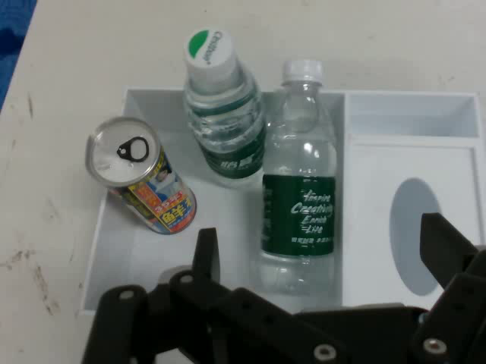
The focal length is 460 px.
(1) Do you know how wide the upright bottle is? In cm, please.
Solution: 5.4
(2) How much distance separates the camera from the can? In cm, please.
Solution: 32.4
(3) How wide does the can measure? In cm, please.
Solution: 4.8
